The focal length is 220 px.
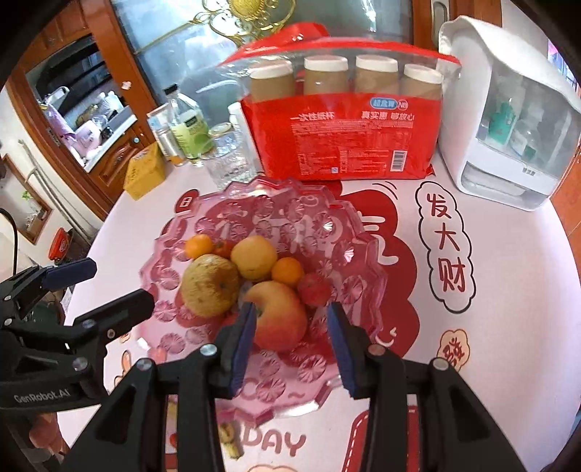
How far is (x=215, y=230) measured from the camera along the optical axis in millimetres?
282

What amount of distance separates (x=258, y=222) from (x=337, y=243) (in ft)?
0.357

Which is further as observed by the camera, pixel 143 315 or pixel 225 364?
pixel 143 315

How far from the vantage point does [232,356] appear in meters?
0.076

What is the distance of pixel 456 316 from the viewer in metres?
0.201

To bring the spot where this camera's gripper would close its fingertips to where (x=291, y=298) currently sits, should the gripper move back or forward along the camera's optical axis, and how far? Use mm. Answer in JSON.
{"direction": "forward", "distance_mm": 65}

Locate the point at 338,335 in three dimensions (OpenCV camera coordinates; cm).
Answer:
(2.1, 3.8, 9.3)

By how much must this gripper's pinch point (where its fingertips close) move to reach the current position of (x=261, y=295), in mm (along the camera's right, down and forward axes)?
(-28, 4, 66)

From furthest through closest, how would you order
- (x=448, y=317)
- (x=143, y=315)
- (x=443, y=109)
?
(x=443, y=109)
(x=448, y=317)
(x=143, y=315)

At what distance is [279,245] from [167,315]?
0.163 m

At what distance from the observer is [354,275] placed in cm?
20.6

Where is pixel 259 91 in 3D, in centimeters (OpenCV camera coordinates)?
(-3.9, -19.0, 21.5)

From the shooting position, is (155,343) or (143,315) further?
(155,343)

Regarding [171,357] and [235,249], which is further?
[235,249]

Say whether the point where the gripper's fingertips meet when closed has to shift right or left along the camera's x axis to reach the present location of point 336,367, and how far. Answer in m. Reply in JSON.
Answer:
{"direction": "right", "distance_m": 0.035}

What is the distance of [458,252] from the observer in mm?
239

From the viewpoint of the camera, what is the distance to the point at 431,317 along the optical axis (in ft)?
0.687

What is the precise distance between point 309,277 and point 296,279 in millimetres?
14

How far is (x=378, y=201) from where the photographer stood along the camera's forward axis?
11.93 inches

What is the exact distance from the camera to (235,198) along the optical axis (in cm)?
27.8

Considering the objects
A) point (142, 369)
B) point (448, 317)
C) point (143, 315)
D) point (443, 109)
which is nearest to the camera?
point (142, 369)

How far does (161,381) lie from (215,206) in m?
0.245

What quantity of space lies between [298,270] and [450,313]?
190 mm

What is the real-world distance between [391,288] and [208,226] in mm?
242

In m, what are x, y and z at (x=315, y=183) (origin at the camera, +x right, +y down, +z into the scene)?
(0.037, -0.104, 0.338)

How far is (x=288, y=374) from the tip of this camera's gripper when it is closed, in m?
0.091

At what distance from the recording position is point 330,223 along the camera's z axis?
0.239 m
